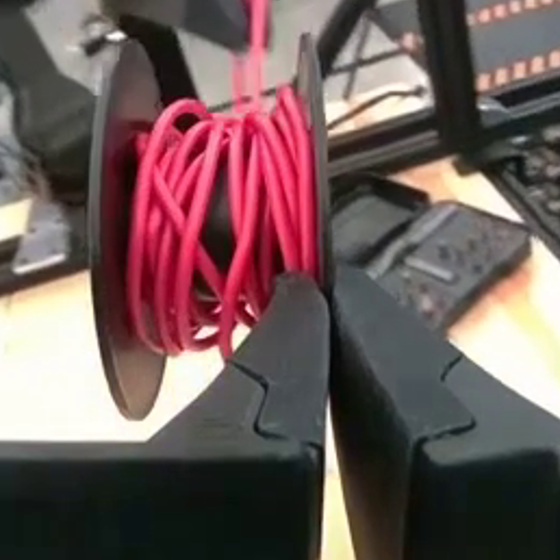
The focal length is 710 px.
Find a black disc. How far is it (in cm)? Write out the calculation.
Location: (131, 96)
Opposite edges: (120, 44), (129, 417)
Apparent size = √((129 - 120)² + (417 - 44)²) = 373 px
True size ≈ 6.8 cm
Depth = focal length · true size / apparent size = 710 · 6.8 / 373 = 12.9 cm
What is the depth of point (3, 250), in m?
0.73
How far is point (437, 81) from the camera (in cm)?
65.0
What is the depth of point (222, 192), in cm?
12.3
